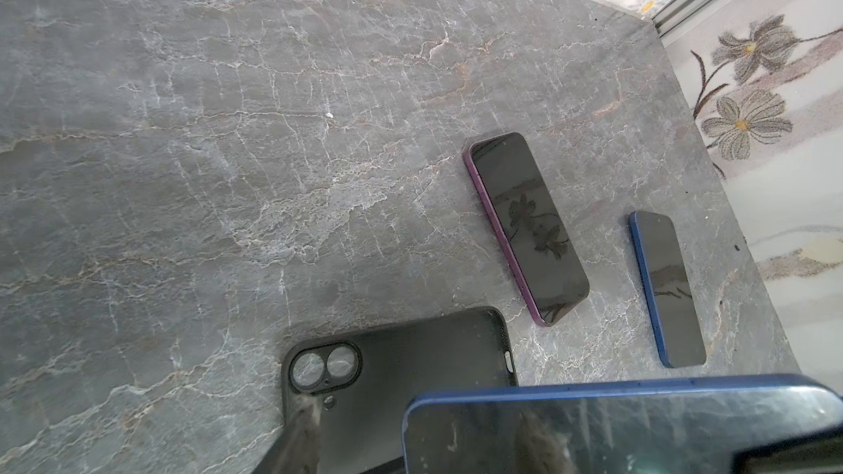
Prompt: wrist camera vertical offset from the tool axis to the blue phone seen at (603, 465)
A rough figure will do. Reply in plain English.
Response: The gripper's vertical error to the blue phone seen at (603, 465), expressed in its own frame, is 0.04 m down.

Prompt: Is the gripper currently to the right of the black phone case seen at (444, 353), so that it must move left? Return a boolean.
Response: false

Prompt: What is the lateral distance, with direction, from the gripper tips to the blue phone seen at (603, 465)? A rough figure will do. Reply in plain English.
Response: Lining my fingers up with the blue phone seen at (603, 465) takes a sideways move of 0.06 m to the right.

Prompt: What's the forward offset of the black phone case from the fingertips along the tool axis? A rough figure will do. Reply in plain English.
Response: The forward offset of the black phone case from the gripper's fingertips along the gripper's pointing direction is 0.11 m.

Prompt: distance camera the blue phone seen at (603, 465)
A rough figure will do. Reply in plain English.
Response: In this image, the depth of the blue phone seen at (603, 465) is roughly 0.13 m.

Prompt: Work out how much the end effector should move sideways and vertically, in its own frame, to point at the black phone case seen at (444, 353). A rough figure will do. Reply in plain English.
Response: The alignment correction needed for the black phone case seen at (444, 353) in the gripper's frame is 0.02 m to the right and 0.09 m down.

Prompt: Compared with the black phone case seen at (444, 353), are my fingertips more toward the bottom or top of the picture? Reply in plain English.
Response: The fingertips are nearer the bottom of the picture than the black phone case seen at (444, 353).

